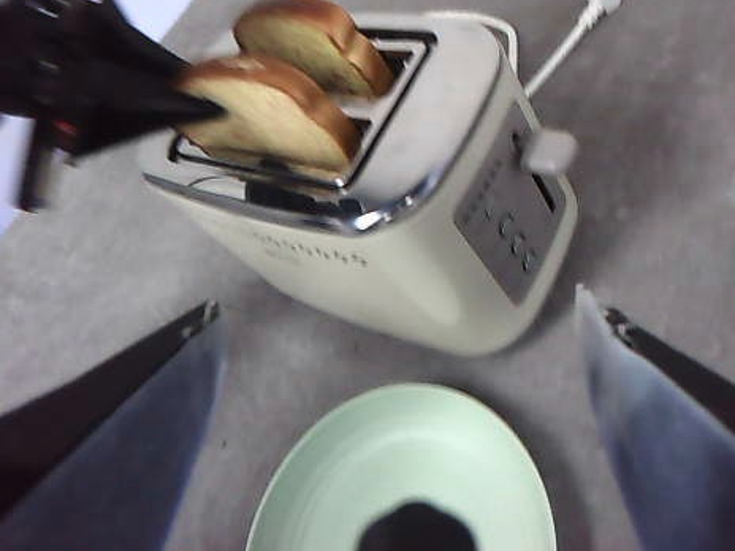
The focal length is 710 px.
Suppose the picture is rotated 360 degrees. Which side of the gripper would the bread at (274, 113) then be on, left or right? Left
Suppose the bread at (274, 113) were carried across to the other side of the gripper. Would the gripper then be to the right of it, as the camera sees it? No
